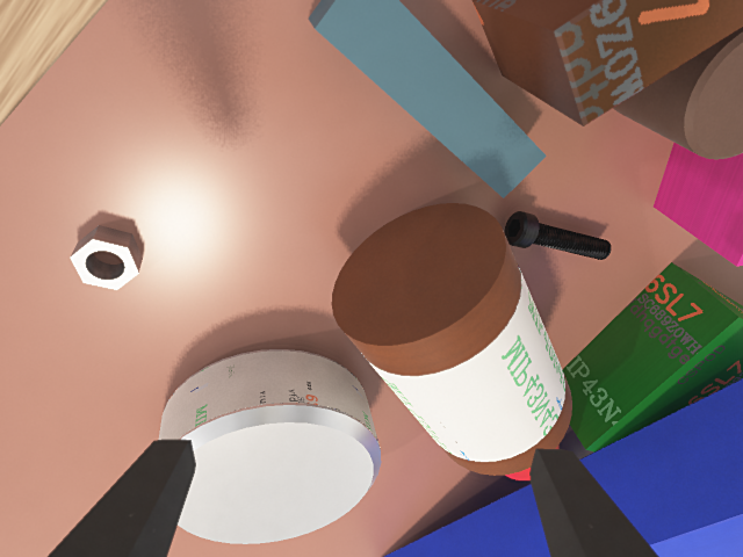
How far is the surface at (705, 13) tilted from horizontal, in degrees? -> 0
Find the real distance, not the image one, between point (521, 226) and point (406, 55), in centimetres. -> 7
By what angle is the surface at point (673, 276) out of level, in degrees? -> 90
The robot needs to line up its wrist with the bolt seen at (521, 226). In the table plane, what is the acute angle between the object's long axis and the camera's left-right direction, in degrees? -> 20
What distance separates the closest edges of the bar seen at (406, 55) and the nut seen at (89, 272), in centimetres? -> 8
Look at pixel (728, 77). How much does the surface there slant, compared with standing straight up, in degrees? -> 90
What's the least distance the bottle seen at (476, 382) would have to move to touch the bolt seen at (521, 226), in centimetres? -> 1
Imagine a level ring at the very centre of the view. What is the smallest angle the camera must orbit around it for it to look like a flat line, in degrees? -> 52
